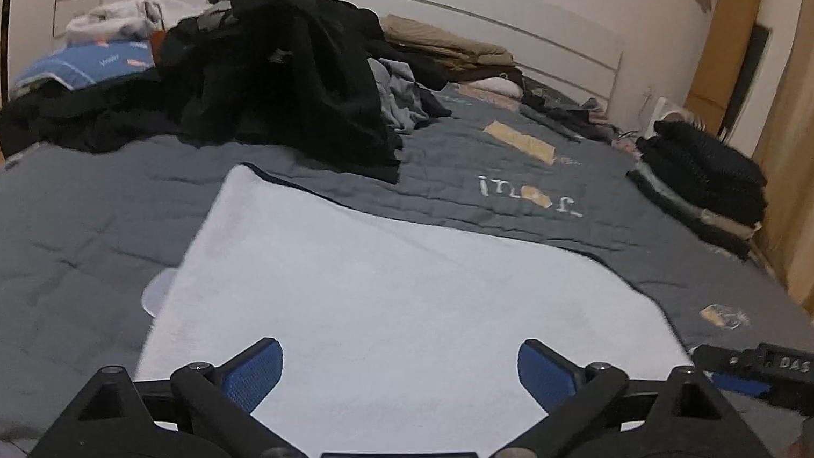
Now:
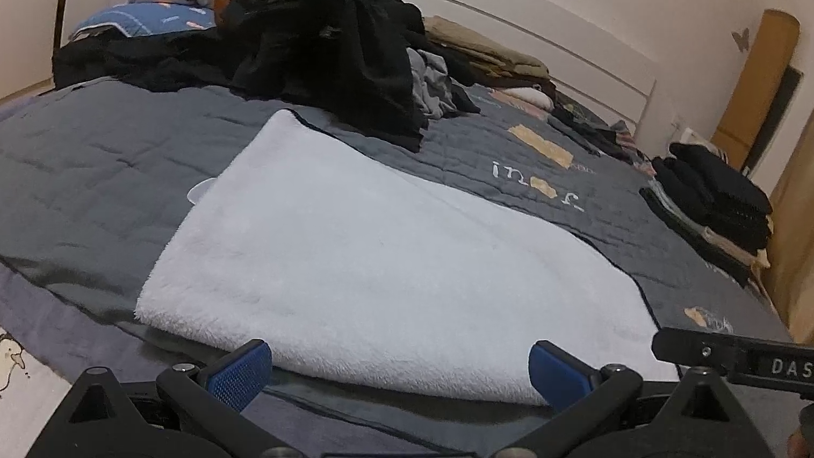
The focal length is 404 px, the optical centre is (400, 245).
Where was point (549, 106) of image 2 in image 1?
[518, 94]
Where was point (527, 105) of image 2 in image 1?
[496, 96]
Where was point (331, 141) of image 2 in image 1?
[297, 194]
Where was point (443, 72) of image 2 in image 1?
[410, 80]
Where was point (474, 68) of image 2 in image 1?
[437, 66]
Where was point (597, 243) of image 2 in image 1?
[603, 253]
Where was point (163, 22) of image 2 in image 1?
[103, 65]
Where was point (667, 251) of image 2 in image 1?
[669, 244]
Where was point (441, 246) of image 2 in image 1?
[452, 322]
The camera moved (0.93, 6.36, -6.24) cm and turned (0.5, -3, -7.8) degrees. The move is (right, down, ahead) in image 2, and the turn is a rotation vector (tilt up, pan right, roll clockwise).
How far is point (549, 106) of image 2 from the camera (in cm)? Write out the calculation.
Match in image 1: (518, 94)
Lens distortion: too large to triangulate
Depth by eye ≈ 154.6 cm
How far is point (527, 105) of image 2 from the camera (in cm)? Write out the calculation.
Match in image 1: (496, 96)
Lens distortion: too large to triangulate
Depth by eye ≈ 149.7 cm
